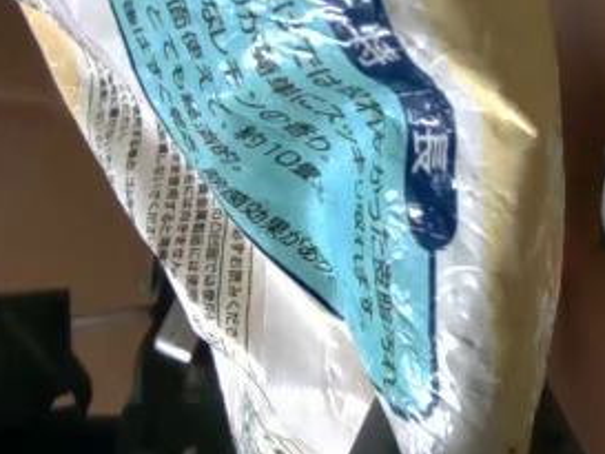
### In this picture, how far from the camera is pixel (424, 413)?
0.073 meters

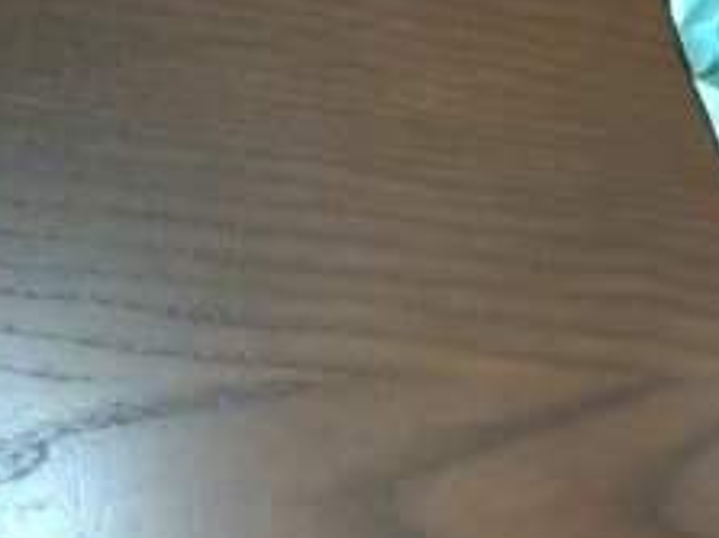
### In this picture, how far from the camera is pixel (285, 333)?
0.265 meters

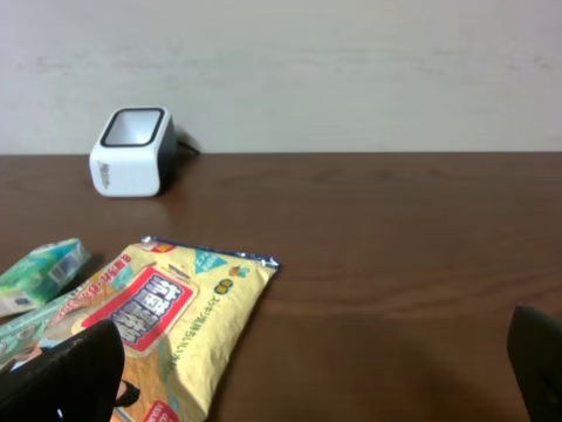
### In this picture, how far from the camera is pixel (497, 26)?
0.495 meters

